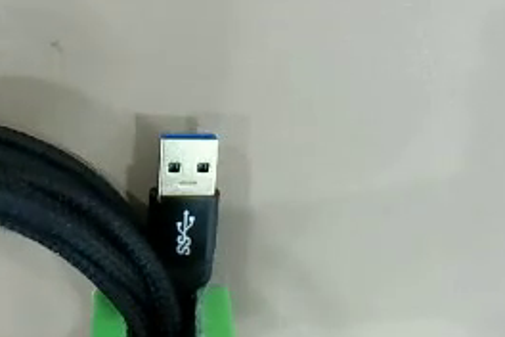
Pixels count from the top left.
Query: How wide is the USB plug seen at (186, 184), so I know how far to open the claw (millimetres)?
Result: Approximately 14 mm
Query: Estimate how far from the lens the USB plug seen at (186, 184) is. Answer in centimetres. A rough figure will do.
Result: Approximately 14 cm
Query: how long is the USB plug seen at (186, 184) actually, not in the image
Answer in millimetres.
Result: Approximately 34 mm
